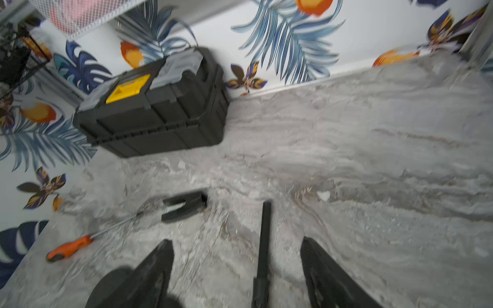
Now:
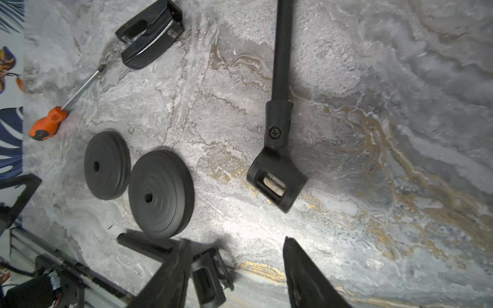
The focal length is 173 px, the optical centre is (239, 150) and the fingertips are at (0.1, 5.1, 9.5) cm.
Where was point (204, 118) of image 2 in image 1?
[209, 275]
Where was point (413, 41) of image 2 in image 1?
[330, 254]
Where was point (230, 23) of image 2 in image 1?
[235, 213]
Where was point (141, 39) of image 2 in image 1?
[179, 209]
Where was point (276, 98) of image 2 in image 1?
[260, 276]
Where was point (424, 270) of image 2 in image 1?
out of view
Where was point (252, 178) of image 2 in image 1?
out of view
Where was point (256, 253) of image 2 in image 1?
out of view
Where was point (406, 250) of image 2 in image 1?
out of view
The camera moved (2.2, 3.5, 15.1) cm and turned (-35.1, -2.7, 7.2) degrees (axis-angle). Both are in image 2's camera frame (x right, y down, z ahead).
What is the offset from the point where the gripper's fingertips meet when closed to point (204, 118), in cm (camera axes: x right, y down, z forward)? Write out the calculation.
Same point in image 1: (209, 275)
Lens distortion: small, but non-square pixels can throw off triangulation
Depth ≈ 22.1 cm
Right of the camera ≈ -4.4 cm
Down from the camera ≈ -3.9 cm
From the fingertips = (right, down, depth) − fingertips = (-4.4, -3.9, 22.1) − (0.1, 5.1, 9.5) = (-4.5, -9.0, 12.6) cm
Would the fingertips close on that exact spot? no
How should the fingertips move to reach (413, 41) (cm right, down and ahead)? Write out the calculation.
Same point in image 1: (330, 254)
Lens distortion: small, but non-square pixels can throw off triangulation
Depth ≈ 13.6 cm
Right of the camera ≈ 13.8 cm
Down from the camera ≈ -8.0 cm
From the fingertips = (right, down, depth) − fingertips = (13.8, -8.0, 13.6) − (0.1, 5.1, 9.5) = (13.7, -13.1, 4.1) cm
Would the fingertips close on that exact spot? no
